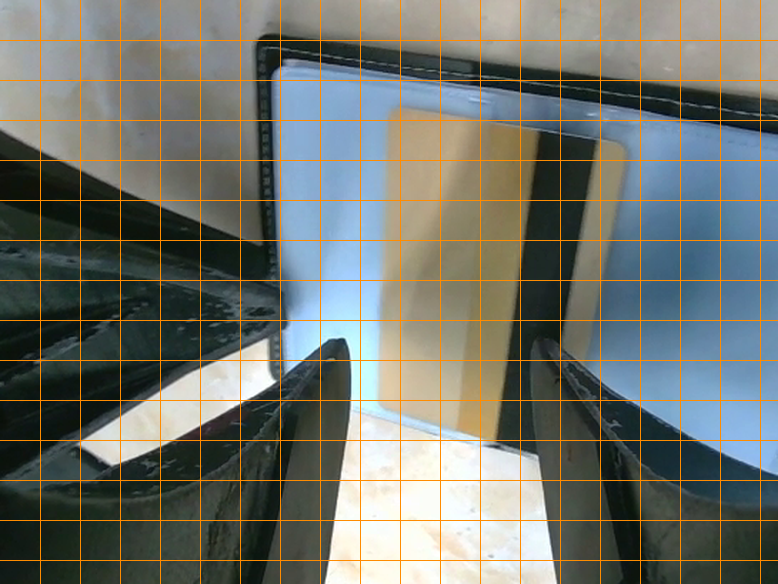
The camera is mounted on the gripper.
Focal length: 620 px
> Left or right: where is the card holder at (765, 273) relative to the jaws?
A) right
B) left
A) right
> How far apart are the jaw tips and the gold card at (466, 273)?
0.019 meters
